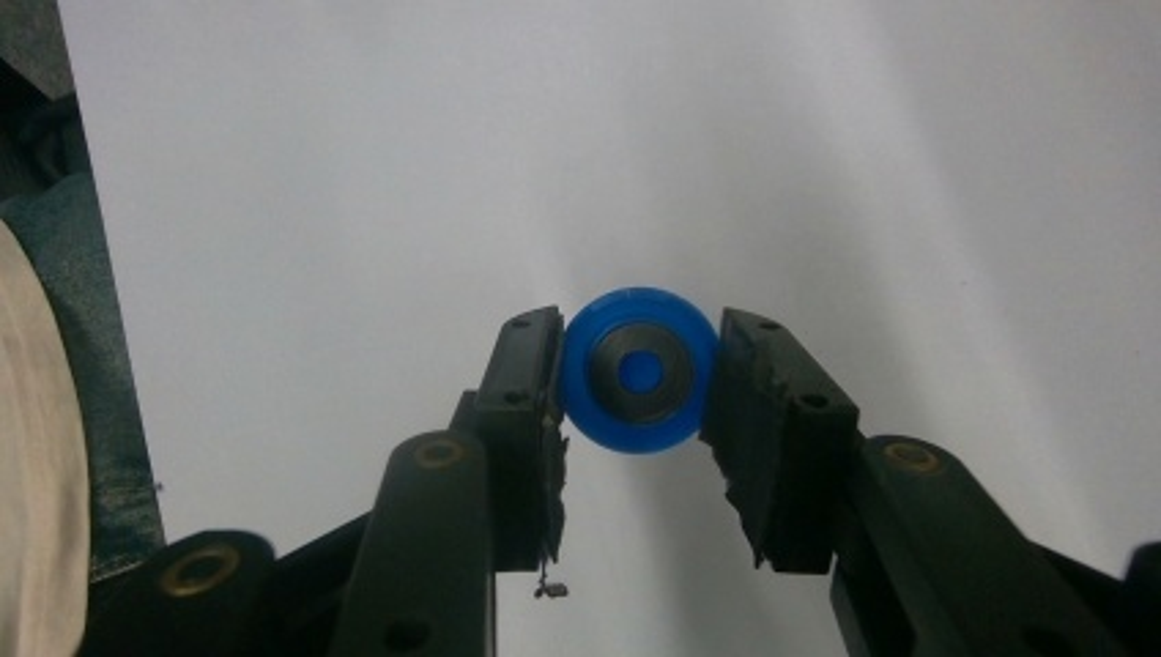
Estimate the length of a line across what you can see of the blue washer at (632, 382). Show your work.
Real size ~ 2.9 cm
Endpoints: (619, 451), (651, 287)
Size in pixels = sqrt((651 - 619)**2 + (451 - 287)**2) = 167 px
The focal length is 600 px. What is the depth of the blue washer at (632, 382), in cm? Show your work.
Distance from the camera = focal length * real size / size in pixels = 600 * 2.9 / 167 = 10.4 cm
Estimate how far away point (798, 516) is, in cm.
7.7
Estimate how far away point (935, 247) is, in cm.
18.4
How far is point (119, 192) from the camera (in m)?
0.19
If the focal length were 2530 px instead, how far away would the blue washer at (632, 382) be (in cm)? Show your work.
Distance from the camera = focal length * real size / size in pixels = 2530 * 2.9 / 167 = 43.9 cm
